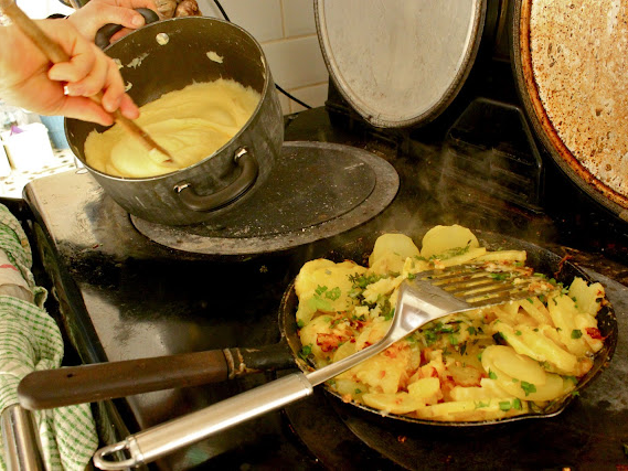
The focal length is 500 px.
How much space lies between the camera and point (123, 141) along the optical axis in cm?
110

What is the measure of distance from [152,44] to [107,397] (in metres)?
0.87

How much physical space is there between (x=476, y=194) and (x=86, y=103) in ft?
2.74

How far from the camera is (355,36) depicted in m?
1.30

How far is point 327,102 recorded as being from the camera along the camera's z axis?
5.29ft

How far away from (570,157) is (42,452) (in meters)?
0.92

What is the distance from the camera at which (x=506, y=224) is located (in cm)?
104

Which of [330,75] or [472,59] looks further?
[330,75]

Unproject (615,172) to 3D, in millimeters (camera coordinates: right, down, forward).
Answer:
(494, -103, 811)

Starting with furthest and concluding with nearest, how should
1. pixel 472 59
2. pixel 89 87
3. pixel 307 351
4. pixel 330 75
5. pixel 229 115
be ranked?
pixel 330 75
pixel 229 115
pixel 472 59
pixel 89 87
pixel 307 351

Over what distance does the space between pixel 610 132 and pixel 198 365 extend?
726 mm

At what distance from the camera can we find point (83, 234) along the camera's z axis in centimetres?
116

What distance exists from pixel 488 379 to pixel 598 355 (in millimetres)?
155

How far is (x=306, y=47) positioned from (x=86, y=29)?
846mm

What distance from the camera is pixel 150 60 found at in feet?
3.86

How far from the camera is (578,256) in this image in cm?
91

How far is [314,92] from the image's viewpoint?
6.26 feet

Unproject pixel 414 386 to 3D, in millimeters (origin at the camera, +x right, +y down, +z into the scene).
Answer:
(118, 177, 586)

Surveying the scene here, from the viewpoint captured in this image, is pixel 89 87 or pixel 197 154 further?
pixel 197 154

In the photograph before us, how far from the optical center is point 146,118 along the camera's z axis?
46.6 inches

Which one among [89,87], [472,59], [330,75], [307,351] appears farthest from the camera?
[330,75]

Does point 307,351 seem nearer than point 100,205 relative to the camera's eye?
Yes

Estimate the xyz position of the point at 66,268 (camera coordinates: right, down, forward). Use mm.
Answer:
(-503, 67, 1030)
